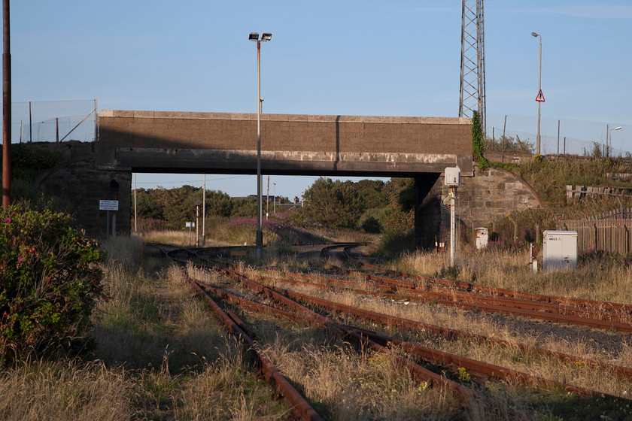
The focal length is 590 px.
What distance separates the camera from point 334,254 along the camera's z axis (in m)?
30.7

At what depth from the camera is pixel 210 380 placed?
5.94 meters

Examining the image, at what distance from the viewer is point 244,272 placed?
1858 cm

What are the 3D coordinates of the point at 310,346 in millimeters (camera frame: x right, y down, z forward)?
(-71, 1712, 7465)

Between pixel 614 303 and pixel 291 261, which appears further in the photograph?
pixel 291 261

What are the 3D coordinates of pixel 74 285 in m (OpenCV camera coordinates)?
(-2.56, 0.79, 6.28)

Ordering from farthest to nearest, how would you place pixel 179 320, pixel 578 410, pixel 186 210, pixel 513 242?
1. pixel 186 210
2. pixel 513 242
3. pixel 179 320
4. pixel 578 410

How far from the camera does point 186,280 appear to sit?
15.6 metres

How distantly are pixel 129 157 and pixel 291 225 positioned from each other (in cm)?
3215

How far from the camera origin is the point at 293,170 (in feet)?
87.3

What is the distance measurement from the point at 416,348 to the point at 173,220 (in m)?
75.0

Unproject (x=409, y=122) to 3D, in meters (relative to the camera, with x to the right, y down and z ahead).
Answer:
(4.17, -3.93, 26.34)

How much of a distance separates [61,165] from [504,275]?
20195mm

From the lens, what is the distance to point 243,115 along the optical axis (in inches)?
1033

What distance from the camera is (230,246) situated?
37812 mm

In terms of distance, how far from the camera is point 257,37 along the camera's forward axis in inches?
973

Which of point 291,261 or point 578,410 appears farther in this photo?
point 291,261

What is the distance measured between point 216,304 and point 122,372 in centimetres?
519

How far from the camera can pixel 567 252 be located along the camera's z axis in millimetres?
15773

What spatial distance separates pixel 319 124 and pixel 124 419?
2224 cm

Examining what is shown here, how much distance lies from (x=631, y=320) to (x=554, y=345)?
2.88 metres

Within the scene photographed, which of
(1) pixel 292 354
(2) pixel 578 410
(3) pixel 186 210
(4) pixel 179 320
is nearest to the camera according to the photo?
(2) pixel 578 410

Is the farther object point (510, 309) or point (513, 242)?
point (513, 242)
